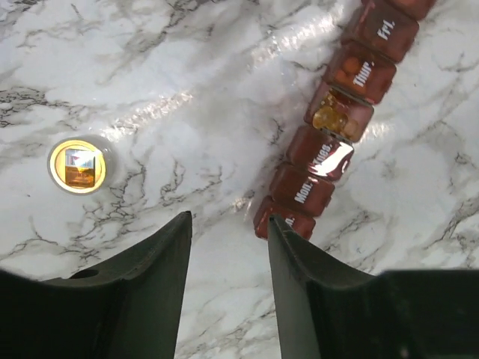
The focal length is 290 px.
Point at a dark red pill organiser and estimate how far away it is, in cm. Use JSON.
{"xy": [378, 37], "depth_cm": 18.2}
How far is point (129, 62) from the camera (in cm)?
19.4
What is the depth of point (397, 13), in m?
0.180
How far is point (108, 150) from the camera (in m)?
0.206
